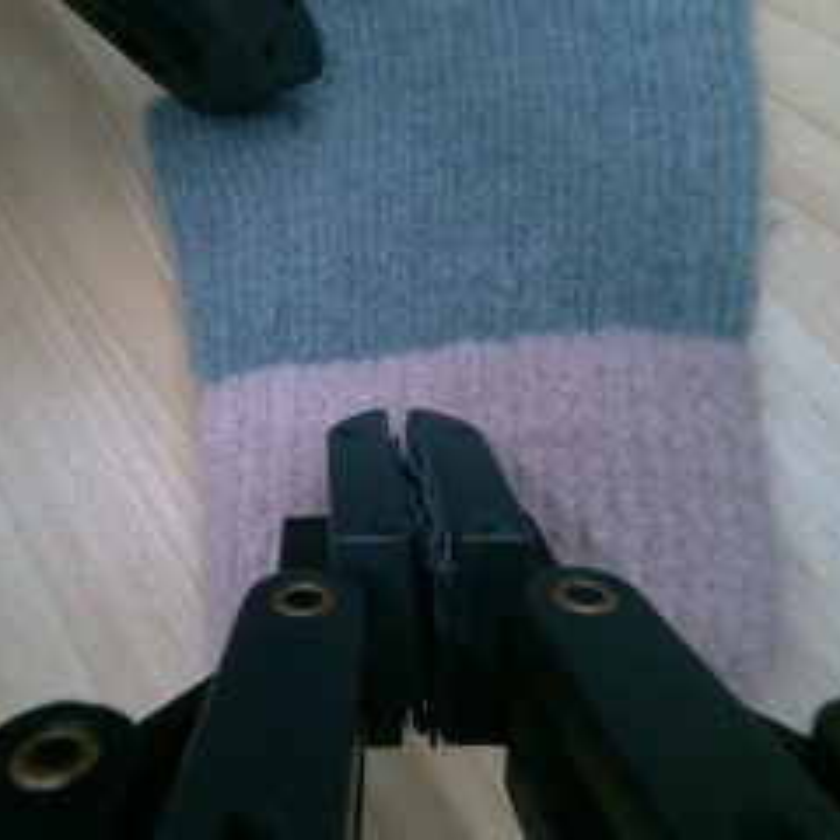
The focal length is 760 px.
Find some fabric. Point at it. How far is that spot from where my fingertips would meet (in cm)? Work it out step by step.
Where the fingertips would meet: pixel (394, 464), depth ~ 11.2 cm
Fabric: pixel (467, 225), depth ~ 13.2 cm
Forward = object depth - fingertip depth = 13.2 - 11.2 = 2.0 cm
Right of the fingertips ~ 1.4 cm
Down from the fingertips ~ -4.0 cm
Total distance = sqrt(forward**2 + right**2 + down**2) = sqrt(2.0**2 + 1.4**2 + (-4.0)**2) = 4.7 cm
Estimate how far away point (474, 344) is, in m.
0.119
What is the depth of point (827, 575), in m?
0.114
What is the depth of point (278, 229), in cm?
13.7
